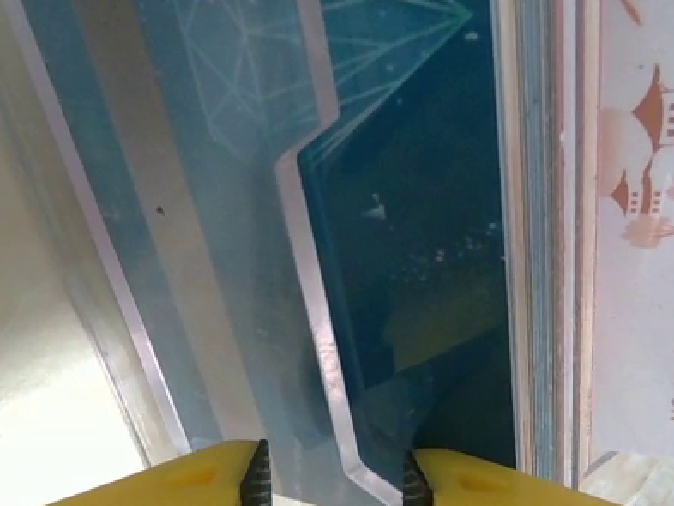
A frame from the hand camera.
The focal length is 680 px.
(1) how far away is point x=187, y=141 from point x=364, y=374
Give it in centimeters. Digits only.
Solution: 3.9
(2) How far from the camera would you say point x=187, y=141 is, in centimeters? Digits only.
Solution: 8.7
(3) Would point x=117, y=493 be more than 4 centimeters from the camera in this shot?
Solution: yes
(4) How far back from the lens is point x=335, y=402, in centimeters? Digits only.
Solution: 9.8
